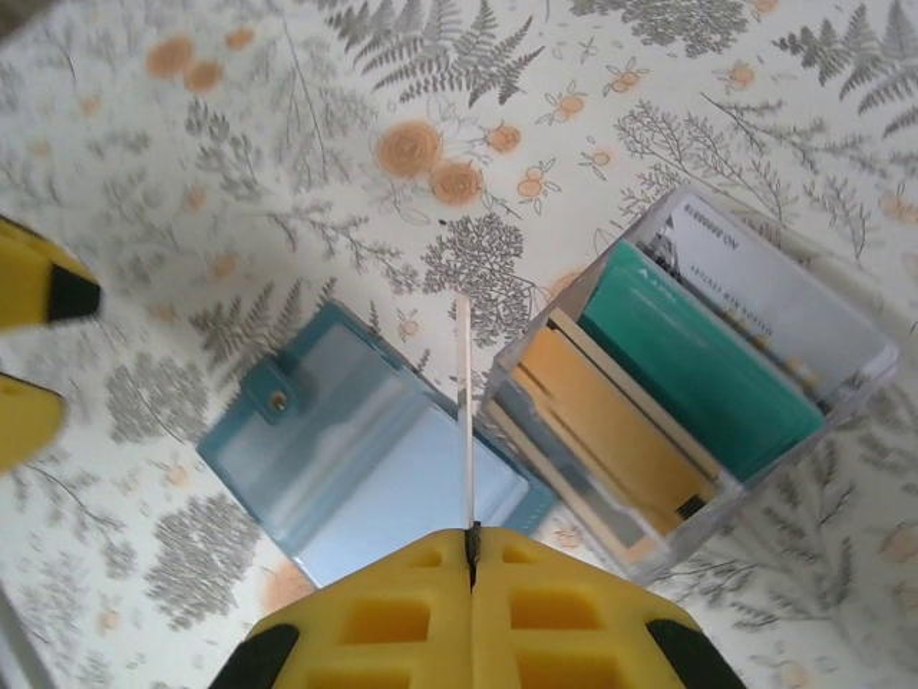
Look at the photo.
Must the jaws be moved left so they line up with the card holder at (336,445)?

Yes.

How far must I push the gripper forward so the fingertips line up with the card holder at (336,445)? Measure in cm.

Roughly 15 centimeters.

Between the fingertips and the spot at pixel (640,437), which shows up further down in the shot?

The fingertips.

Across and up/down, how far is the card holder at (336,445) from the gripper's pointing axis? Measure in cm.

6 centimeters left; 9 centimeters down.

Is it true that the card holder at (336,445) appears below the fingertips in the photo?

No.

